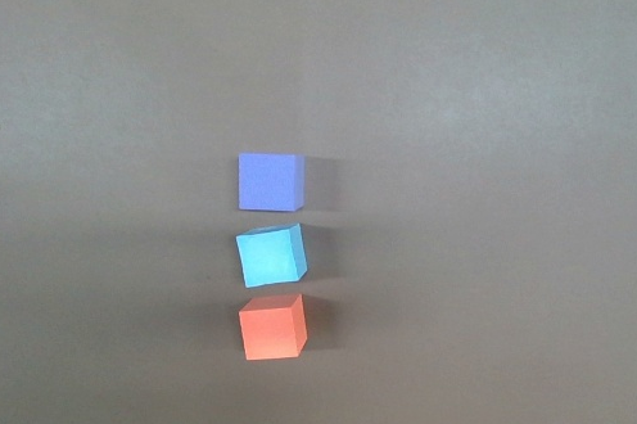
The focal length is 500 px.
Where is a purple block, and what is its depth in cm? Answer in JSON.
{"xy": [271, 181], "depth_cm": 53.8}
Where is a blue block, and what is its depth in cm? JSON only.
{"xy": [271, 255], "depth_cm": 55.1}
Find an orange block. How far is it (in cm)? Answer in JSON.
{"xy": [272, 326], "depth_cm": 57.5}
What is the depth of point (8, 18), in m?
0.567
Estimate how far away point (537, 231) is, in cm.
59.6
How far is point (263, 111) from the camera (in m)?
0.578
